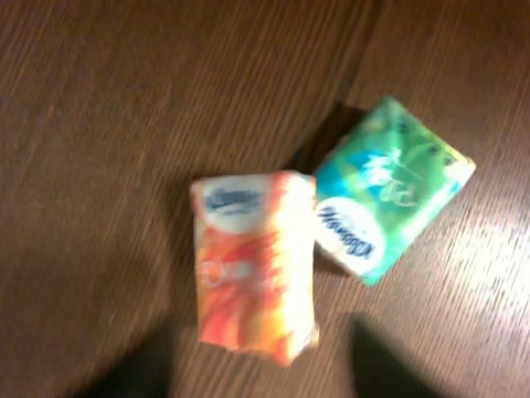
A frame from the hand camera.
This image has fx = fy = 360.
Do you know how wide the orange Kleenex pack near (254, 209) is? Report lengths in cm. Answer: Maybe 5.2 centimeters.
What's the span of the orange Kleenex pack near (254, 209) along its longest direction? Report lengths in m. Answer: Best guess, 0.073 meters.
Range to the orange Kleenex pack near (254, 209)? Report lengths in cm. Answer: Around 14.9 centimeters.
